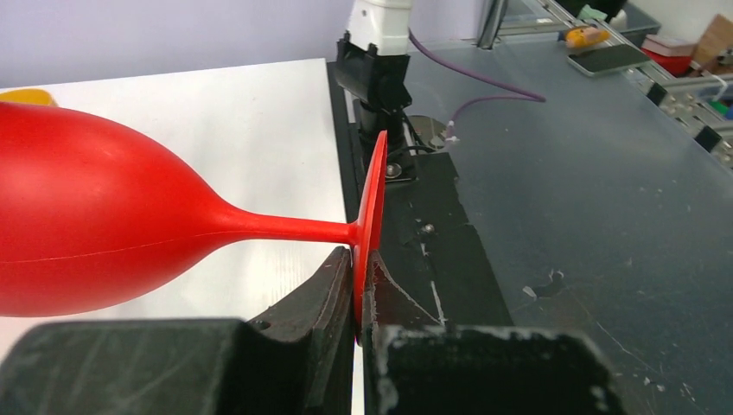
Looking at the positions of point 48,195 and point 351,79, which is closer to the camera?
point 48,195

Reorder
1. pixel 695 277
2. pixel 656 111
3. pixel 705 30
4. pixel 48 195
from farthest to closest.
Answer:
1. pixel 705 30
2. pixel 656 111
3. pixel 695 277
4. pixel 48 195

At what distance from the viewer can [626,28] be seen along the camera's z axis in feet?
7.51

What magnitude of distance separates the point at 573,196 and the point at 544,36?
18.35 inches

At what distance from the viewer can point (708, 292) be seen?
40.0 centimetres

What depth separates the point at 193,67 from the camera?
73.4 cm

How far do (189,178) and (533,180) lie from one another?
474 mm

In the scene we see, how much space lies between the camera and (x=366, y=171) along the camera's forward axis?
0.52m

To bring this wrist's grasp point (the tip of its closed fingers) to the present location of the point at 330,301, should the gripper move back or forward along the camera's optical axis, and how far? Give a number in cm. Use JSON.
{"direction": "back", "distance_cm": 5.9}

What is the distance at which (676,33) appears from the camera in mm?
2237

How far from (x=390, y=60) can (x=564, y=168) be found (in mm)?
290

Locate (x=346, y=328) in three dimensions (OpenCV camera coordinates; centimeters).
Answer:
(-0.6, 2.7, 8.7)

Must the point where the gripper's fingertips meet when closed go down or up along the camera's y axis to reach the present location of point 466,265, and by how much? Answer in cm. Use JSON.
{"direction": "down", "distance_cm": 4.4}

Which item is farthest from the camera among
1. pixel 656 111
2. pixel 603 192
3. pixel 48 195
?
pixel 656 111

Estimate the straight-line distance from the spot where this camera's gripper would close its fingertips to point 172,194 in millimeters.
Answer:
70

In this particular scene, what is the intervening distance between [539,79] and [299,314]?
28.52 inches

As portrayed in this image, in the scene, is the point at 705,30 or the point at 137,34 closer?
the point at 137,34

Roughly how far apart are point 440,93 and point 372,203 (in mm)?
567

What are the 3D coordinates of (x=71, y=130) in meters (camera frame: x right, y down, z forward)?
(-0.098, -0.027, 0.121)

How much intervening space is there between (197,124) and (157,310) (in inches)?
12.85

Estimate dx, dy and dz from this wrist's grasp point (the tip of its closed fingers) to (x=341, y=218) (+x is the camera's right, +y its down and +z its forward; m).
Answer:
(-0.034, -0.009, 0.324)

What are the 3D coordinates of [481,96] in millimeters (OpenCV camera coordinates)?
(188, -198, 640)

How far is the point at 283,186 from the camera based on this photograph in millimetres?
511

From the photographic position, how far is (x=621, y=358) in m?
0.35

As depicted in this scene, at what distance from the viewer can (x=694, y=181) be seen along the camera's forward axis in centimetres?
50.7

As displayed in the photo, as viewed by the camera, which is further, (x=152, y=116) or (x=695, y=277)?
(x=152, y=116)

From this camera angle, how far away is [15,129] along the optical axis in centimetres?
11.4
